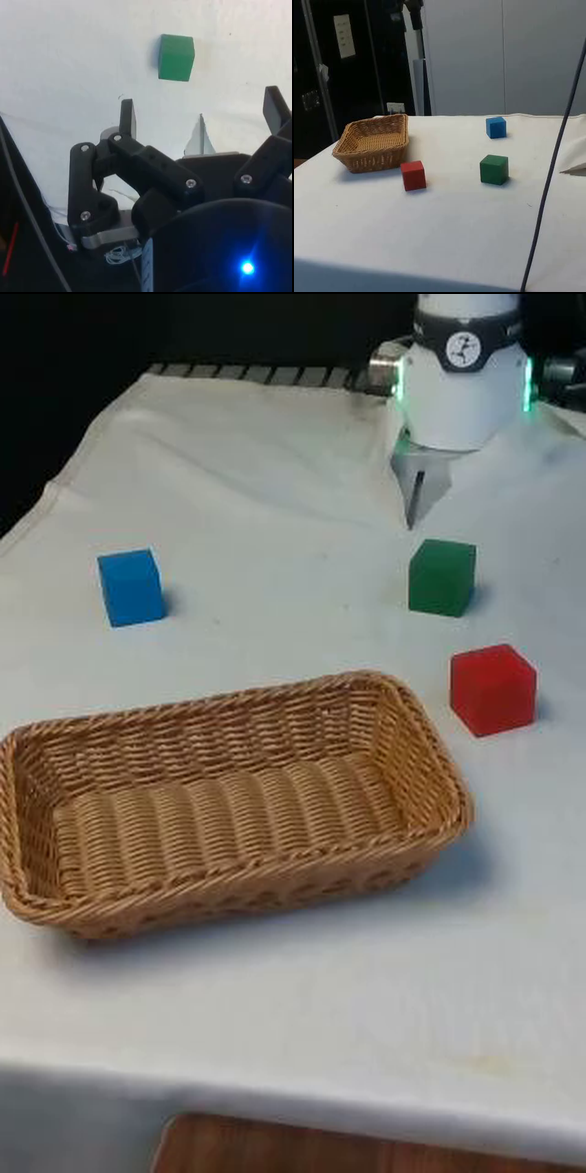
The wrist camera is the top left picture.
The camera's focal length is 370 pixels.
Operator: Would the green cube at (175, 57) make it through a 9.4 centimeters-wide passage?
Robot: Yep.
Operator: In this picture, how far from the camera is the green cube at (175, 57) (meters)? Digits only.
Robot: 0.549
